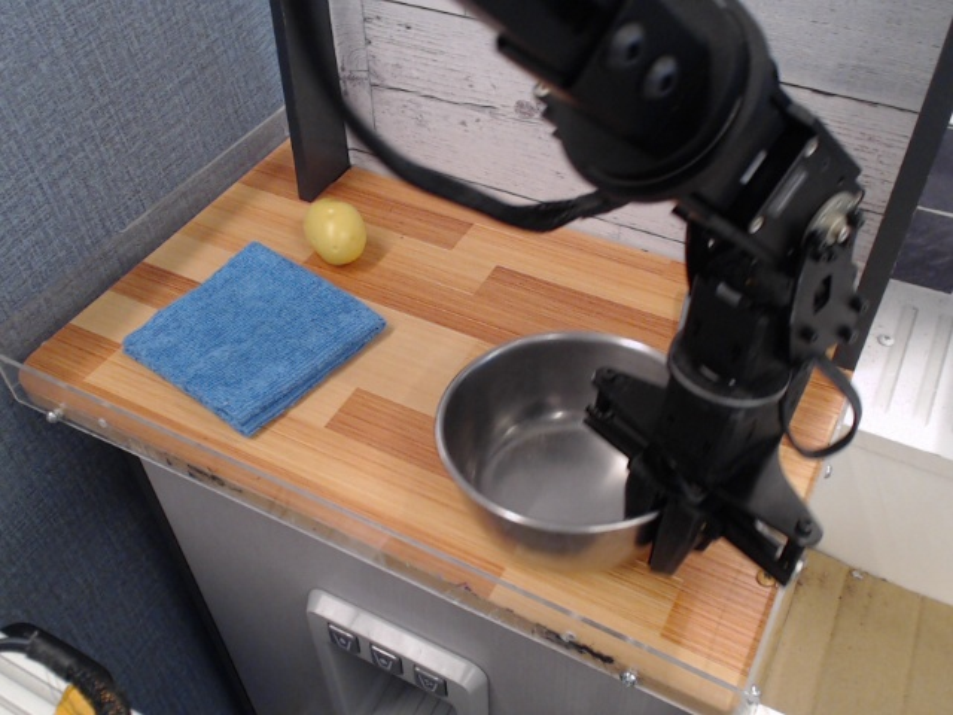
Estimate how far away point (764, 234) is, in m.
0.229
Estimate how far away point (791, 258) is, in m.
0.244
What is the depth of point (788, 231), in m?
0.235
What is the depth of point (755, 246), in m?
0.231
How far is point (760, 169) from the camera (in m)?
0.221
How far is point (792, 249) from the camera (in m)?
0.241
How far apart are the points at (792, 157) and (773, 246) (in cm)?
2.4
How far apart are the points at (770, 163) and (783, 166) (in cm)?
0.4
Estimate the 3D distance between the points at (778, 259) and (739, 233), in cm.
2.1
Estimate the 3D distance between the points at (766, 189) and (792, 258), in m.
0.029
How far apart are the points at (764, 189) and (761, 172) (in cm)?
0.5
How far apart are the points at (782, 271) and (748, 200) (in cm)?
3.2
